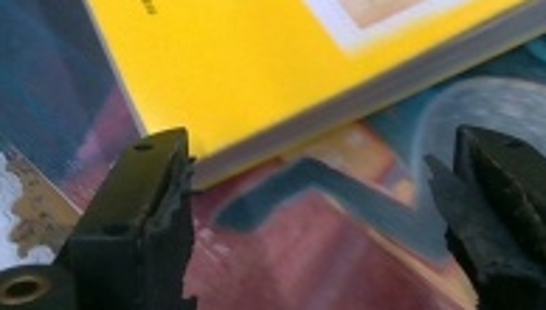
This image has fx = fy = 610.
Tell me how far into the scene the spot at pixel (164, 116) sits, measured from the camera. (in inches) 4.7 in.
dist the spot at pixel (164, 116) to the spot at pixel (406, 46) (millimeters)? 50 mm.
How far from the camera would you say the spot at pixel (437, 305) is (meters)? 0.117 m.
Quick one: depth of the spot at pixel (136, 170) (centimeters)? 8.4 cm.
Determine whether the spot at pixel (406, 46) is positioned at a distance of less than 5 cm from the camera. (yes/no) No.
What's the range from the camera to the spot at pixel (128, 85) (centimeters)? 12.4 cm.
